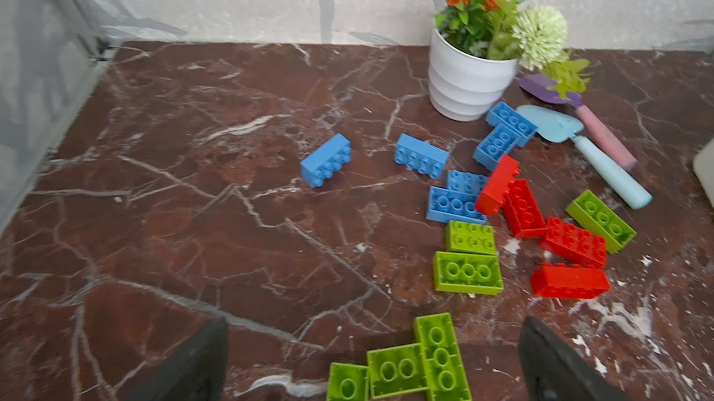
If the lime green lego seen at <471, 237> were pulled directly toward the green brick seen at <347, 387>, would it move to the left or right in the image? Left
If paper is unrolled rightward across the image from beyond both, which of the green brick seen at <347, 387> or the lime green lego seen at <471, 237> vanishes under it first? The green brick
Would a line sliding down from the top of the photo reach the green brick seen at <347, 387> before the lime green lego seen at <471, 237>? No
Splitting the image down the middle, would the left piece hold less or more of the flower pot seen at <468, 81> than the right piece? Less
